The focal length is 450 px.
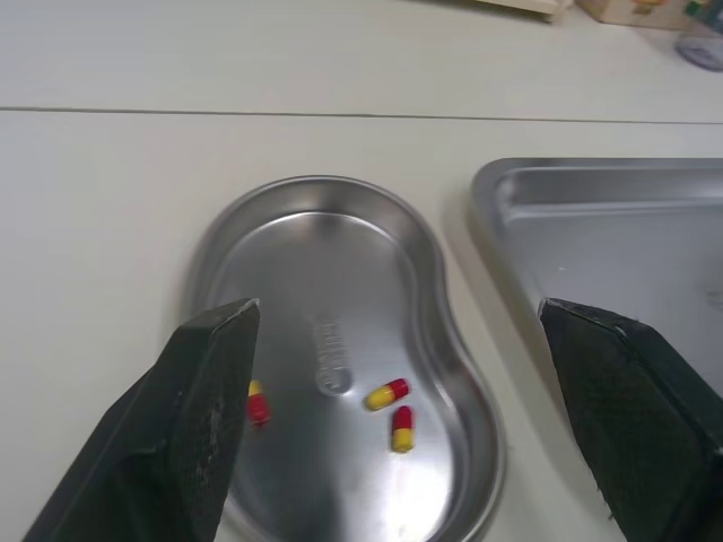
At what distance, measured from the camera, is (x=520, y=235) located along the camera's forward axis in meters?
0.27

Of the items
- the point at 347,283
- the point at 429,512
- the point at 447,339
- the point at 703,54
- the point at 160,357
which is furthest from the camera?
the point at 703,54

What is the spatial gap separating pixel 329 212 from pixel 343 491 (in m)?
0.14

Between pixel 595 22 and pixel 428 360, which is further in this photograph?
pixel 595 22

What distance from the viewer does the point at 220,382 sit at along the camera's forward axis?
0.07 metres

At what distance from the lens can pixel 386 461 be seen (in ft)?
0.56

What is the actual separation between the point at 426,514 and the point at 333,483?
0.04m

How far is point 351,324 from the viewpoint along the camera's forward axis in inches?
8.17

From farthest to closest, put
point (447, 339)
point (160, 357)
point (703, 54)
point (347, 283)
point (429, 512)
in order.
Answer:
1. point (703, 54)
2. point (347, 283)
3. point (447, 339)
4. point (429, 512)
5. point (160, 357)

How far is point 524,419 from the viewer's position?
0.639 ft

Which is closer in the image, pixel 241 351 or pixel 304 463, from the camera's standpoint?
pixel 241 351

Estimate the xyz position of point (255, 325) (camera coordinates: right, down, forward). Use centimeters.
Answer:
(-2.4, 1.2, 10.0)

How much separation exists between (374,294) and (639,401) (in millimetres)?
157

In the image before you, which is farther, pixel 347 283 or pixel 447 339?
pixel 347 283

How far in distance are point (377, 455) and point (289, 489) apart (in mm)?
35

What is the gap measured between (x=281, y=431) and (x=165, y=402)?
0.390 feet

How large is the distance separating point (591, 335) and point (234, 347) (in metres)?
0.07

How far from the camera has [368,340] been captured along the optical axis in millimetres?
204

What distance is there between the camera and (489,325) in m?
0.22

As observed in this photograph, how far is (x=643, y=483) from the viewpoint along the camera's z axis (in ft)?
0.22

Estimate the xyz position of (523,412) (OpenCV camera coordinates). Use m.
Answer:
(0.070, 0.062, 0.197)

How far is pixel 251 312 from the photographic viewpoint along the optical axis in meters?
0.10

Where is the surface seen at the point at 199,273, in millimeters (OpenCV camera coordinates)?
(-71, 0, 192)
